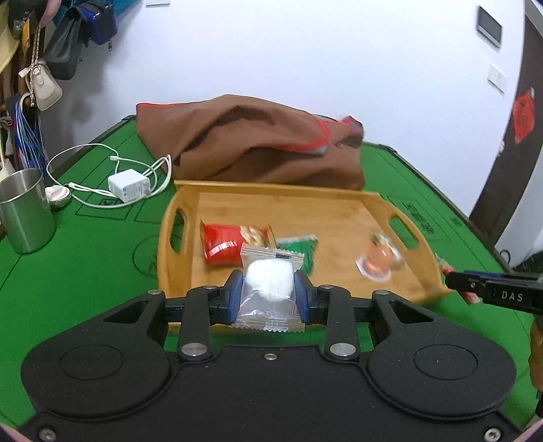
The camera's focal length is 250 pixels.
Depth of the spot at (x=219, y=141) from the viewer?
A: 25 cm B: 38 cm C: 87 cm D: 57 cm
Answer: B: 38 cm
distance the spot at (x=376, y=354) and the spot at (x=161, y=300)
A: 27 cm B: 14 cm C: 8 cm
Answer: C: 8 cm
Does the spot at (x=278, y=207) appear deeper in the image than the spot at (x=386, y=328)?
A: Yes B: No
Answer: A: Yes
